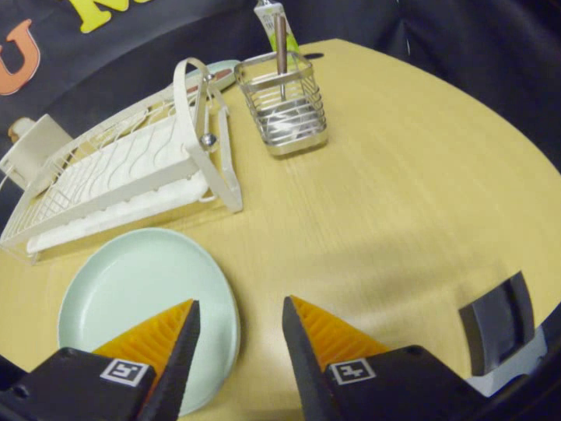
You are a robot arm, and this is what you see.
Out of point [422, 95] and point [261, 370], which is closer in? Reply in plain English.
The nearer to the camera, of point [422, 95] and point [261, 370], is point [261, 370].

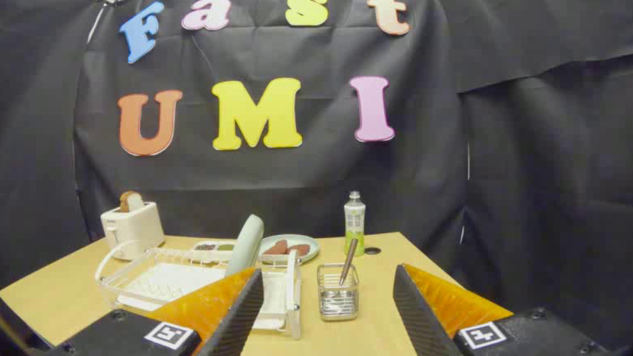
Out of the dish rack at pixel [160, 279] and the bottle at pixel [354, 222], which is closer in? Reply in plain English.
The nearer to the camera, of the dish rack at pixel [160, 279] and the bottle at pixel [354, 222], is the dish rack.

